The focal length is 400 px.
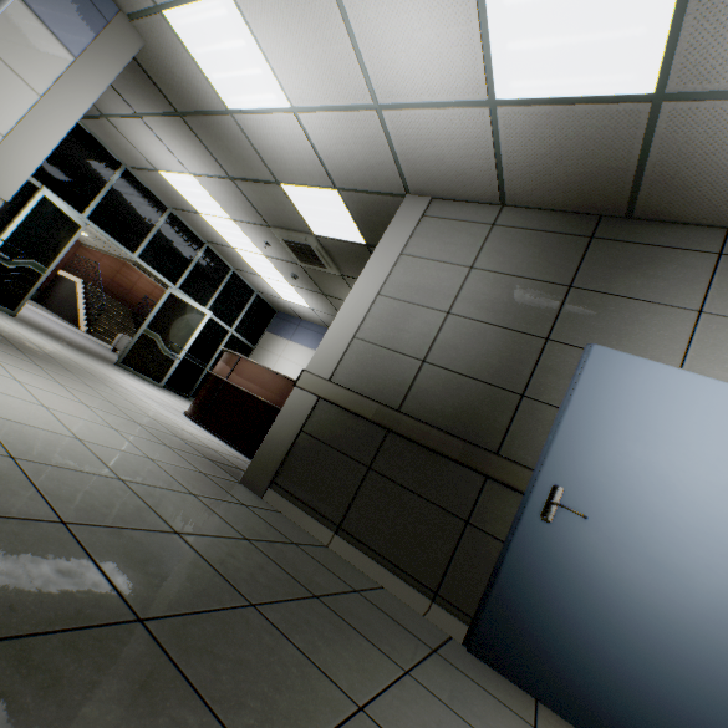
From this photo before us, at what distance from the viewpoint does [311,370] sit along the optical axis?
3687 millimetres

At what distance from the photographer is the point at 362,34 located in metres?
2.86

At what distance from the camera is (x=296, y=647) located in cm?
135

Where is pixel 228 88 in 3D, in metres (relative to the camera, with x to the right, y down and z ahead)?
(-1.40, -2.83, 4.06)

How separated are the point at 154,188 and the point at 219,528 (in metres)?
7.64

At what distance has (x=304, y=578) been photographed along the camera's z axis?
2.04 m

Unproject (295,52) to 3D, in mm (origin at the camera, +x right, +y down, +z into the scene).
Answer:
(-571, -2581, 3277)

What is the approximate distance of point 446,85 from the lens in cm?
290

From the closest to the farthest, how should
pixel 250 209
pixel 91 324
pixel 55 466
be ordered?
pixel 55 466
pixel 250 209
pixel 91 324

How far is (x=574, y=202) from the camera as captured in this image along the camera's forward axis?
129 inches

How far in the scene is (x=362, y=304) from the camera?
3792 mm

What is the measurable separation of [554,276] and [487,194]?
1.04 metres

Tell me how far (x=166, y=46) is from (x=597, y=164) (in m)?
4.20

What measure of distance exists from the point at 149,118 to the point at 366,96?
3714 millimetres

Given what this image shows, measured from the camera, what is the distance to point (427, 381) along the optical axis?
3245 mm

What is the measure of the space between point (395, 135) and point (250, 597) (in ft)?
11.9

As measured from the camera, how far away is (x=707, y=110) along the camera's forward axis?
230 centimetres

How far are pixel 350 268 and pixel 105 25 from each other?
3914 millimetres

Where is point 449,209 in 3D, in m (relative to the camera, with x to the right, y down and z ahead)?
(0.84, -1.52, 3.93)

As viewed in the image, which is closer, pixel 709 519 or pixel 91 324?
pixel 709 519

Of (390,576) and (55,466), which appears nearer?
(55,466)

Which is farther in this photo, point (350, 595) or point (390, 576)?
point (390, 576)

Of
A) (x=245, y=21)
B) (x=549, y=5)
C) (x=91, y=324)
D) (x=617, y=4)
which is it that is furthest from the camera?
(x=91, y=324)
